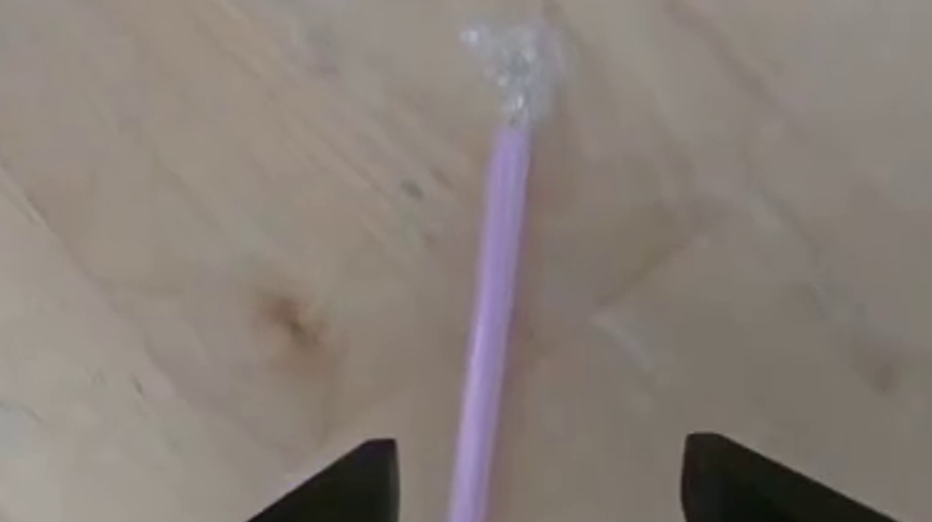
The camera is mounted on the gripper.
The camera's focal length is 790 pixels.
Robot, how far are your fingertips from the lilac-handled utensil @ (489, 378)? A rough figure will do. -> 3 centimeters
